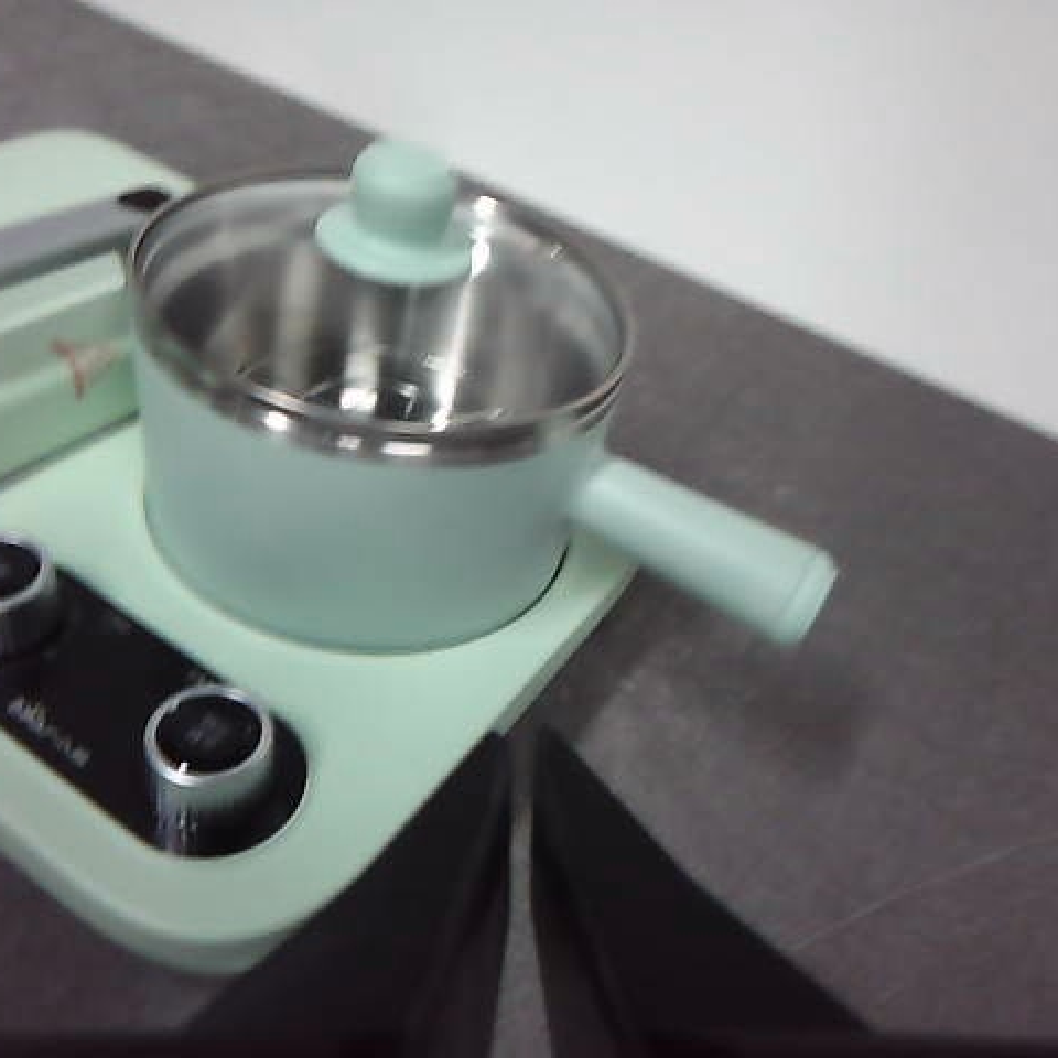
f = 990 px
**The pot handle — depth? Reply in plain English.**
Looks like 0.298 m.

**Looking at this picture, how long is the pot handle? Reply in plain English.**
It measures roughly 0.079 m.

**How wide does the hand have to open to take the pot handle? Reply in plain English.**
The pot handle: about 0.028 m.

